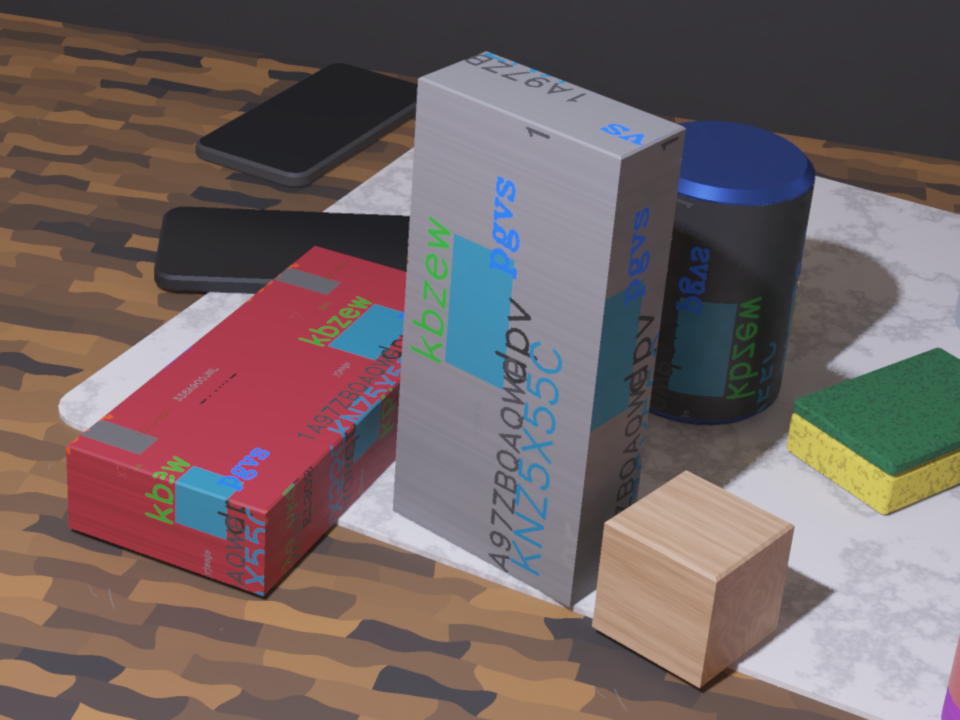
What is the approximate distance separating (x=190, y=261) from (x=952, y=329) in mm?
353

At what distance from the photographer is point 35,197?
1021 millimetres

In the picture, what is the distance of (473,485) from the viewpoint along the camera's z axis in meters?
0.771

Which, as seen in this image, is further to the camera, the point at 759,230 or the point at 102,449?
the point at 759,230

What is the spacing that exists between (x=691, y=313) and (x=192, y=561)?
9.01 inches

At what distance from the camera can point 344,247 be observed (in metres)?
0.975

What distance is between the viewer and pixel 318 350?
834 mm

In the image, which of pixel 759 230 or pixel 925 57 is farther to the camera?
pixel 925 57

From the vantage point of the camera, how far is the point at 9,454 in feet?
2.712

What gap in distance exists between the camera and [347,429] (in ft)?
2.576

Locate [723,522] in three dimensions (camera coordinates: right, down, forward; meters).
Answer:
(0.085, 0.057, 0.731)

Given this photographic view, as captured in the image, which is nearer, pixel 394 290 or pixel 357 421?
pixel 357 421

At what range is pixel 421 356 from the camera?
2.507 feet

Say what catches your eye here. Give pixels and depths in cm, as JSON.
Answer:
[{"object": "sponge", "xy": [885, 431], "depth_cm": 83.5}, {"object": "phone", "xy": [311, 125], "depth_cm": 109.7}]

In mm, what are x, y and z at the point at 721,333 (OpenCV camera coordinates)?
(98, -11, 850)

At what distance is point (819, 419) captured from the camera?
0.841 meters

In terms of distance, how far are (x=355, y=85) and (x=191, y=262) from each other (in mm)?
231

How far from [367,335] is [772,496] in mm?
176
